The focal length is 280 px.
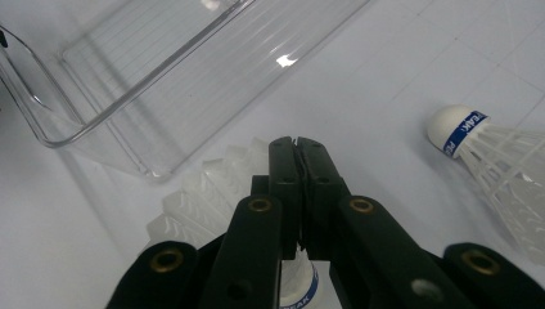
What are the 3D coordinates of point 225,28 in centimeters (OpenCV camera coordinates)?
(-3.5, -9.3, 20.8)

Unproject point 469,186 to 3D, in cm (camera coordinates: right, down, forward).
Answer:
(11.0, 1.8, 15.4)

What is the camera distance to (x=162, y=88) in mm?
199

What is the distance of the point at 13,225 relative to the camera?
185 millimetres

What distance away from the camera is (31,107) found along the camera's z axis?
0.699 feet

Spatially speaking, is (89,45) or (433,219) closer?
(433,219)

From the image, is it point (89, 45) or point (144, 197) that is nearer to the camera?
point (144, 197)

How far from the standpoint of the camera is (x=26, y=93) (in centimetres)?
21.8

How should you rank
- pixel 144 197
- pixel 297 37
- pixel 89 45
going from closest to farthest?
1. pixel 144 197
2. pixel 297 37
3. pixel 89 45

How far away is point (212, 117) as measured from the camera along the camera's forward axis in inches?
7.36

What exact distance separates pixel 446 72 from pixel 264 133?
122 mm

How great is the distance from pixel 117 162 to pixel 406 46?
209 mm

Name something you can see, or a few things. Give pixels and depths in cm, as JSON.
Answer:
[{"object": "shuttlecock", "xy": [193, 206], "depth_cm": 16.7}]

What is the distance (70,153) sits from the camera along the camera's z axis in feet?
0.639

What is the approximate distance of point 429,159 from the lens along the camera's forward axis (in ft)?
0.528

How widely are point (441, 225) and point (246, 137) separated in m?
0.123

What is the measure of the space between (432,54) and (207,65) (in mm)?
152

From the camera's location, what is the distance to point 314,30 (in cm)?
19.8
